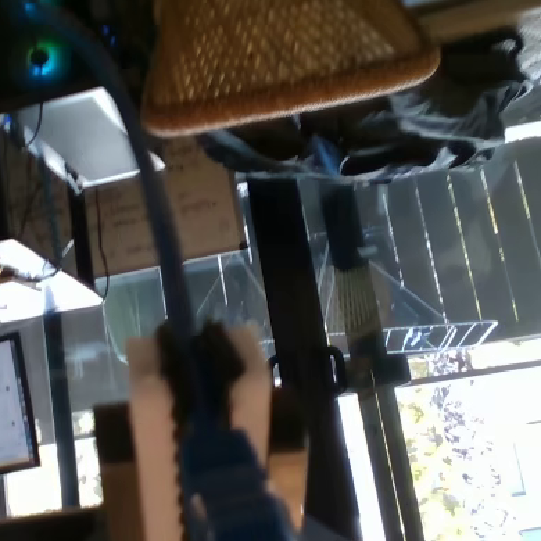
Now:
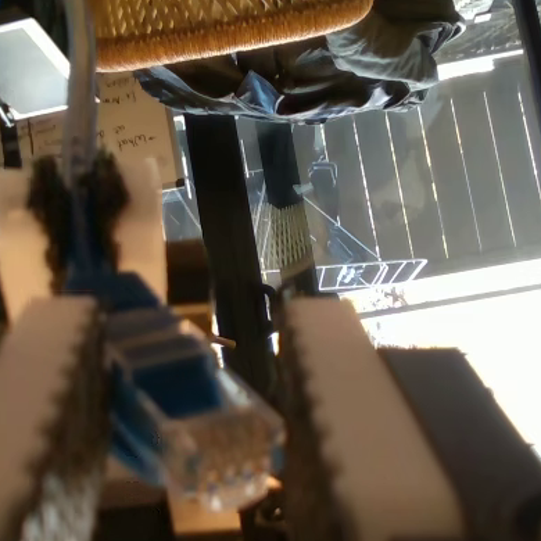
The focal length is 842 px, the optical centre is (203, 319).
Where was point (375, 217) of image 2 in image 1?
[440, 280]
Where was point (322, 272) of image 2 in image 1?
[388, 335]
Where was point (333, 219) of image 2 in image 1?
[398, 281]
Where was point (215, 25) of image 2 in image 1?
[283, 87]
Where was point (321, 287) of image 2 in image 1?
[387, 351]
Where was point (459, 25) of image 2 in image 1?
[526, 84]
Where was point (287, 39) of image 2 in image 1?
[355, 98]
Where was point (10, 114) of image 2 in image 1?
[79, 181]
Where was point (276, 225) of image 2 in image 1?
[340, 288]
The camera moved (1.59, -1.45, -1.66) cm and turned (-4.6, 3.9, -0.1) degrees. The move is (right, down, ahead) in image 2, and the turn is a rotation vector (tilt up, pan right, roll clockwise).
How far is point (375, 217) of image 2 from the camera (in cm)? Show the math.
Match in image 1: (440, 280)
Lens distortion: small
With the camera's turn undone = (440, 280) rotated by (4.6, -3.9, 0.1) degrees = (381, 213)
Parallax in x = 381 - 375 = 6 px, too small to triangulate
Estimated depth ≈ 318.2 cm
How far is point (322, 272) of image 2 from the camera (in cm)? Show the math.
Match in image 1: (388, 335)
Lens distortion: small
With the camera's turn undone = (388, 335) rotated by (4.6, -3.9, 0.1) degrees = (329, 268)
Parallax in x = 329 - 322 = 7 px, too small to triangulate
Estimated depth ≈ 315.8 cm
